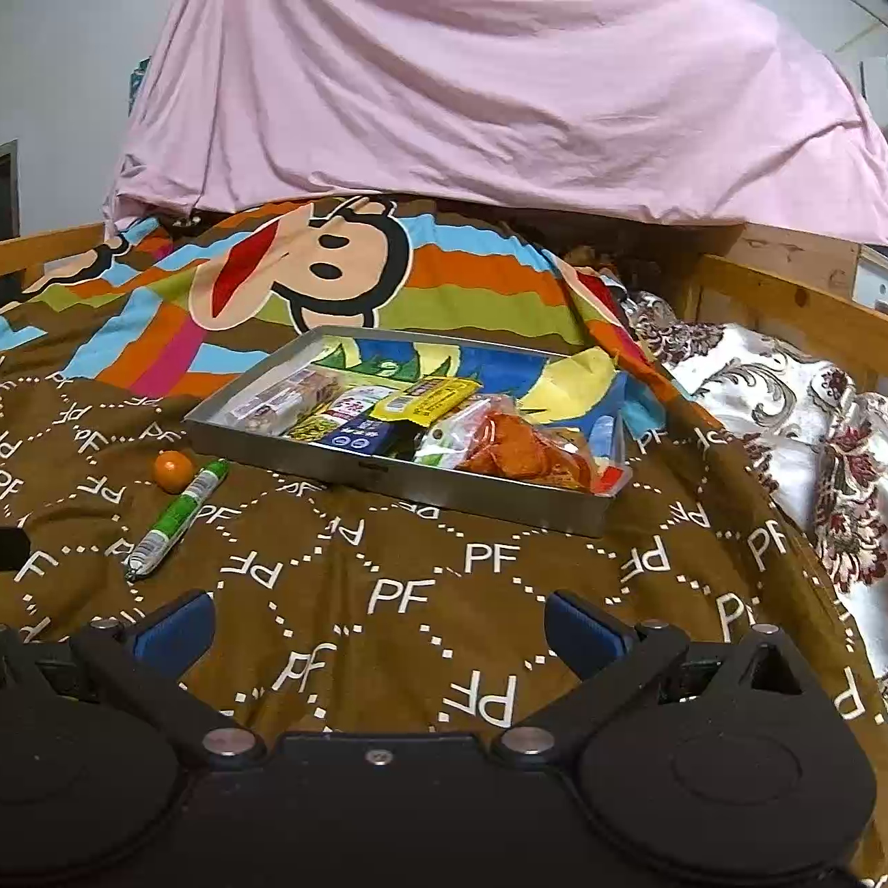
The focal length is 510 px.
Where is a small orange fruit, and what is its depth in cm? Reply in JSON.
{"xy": [173, 468], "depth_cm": 35.1}
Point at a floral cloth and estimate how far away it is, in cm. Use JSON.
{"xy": [818, 438], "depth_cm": 31.3}
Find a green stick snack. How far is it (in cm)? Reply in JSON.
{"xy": [179, 516], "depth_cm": 31.8}
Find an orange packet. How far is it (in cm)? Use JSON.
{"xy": [531, 448], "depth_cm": 32.4}
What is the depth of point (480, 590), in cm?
26.7
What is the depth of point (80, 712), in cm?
5.4
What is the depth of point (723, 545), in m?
0.261
